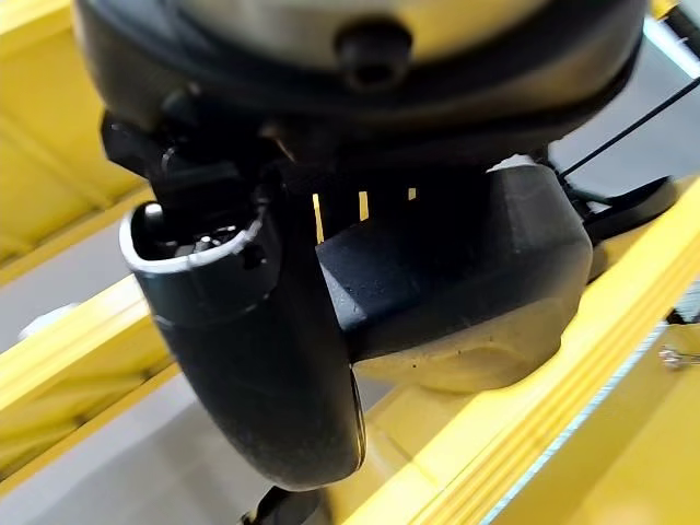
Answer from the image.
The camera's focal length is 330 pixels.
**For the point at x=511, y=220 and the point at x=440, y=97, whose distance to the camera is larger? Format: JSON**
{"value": "point at x=511, y=220"}

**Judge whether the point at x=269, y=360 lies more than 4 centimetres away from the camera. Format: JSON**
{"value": true}

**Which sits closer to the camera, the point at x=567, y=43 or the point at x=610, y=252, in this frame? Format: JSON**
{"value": "point at x=567, y=43"}

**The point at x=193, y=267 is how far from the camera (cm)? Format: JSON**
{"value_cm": 5.6}

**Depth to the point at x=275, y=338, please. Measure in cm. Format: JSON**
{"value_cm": 6.5}

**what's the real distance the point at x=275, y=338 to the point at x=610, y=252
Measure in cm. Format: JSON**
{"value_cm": 67.2}

